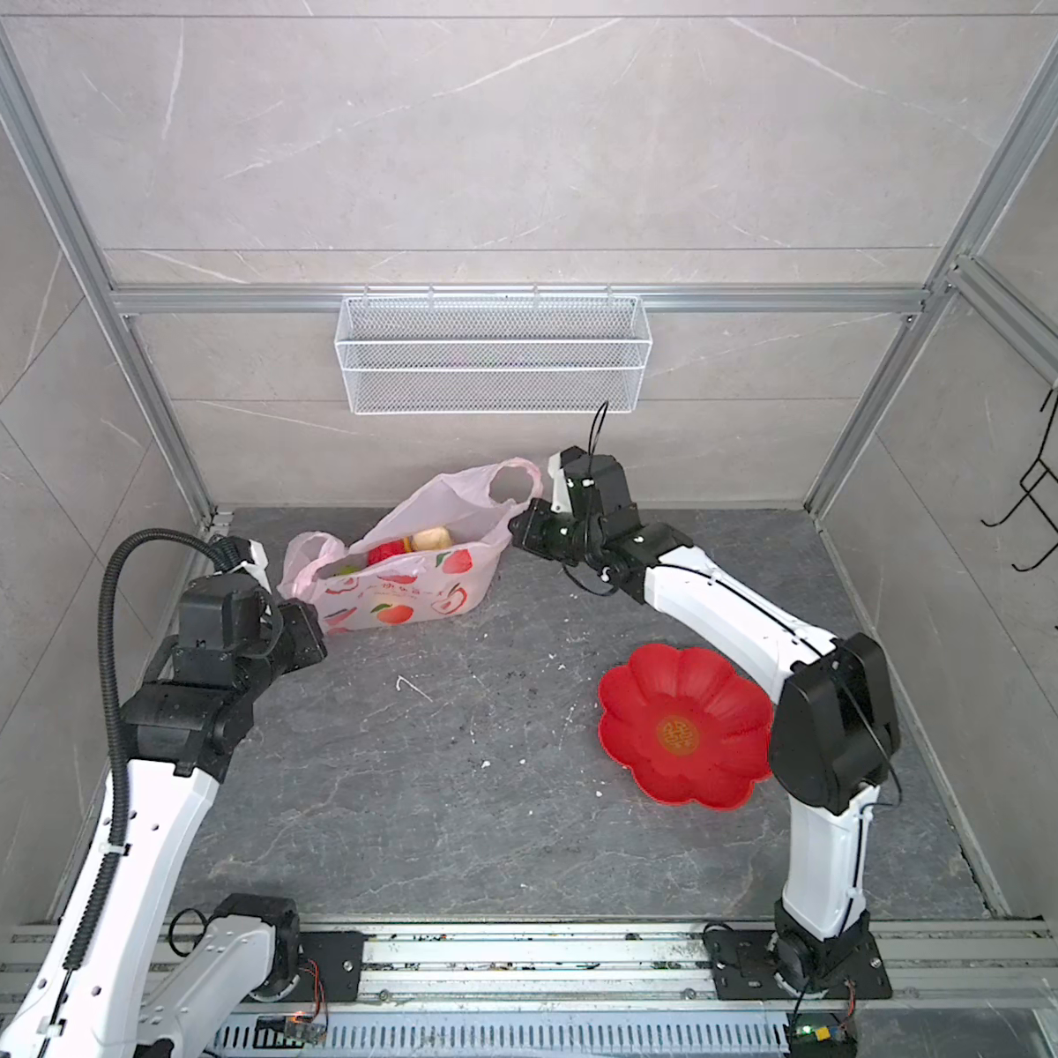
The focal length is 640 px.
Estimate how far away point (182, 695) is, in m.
0.49
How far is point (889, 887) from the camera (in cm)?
81.1
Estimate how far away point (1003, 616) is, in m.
0.86
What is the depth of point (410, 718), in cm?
95.6
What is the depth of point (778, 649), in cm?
54.0
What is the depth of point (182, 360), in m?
1.03
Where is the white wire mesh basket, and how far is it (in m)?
(529, 363), 0.958 m
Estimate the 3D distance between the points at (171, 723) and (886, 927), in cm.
86.4
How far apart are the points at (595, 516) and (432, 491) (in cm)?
33.1
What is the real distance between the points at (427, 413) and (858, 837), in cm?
84.0
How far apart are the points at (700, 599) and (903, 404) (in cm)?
71.5
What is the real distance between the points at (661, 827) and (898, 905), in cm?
29.4
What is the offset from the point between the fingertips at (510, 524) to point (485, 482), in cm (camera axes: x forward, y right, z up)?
3.7, -3.4, 6.3
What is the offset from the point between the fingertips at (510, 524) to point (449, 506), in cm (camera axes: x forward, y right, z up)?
6.9, -8.9, 3.1
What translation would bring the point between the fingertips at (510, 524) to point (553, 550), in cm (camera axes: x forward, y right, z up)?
-10.5, 4.9, -3.9
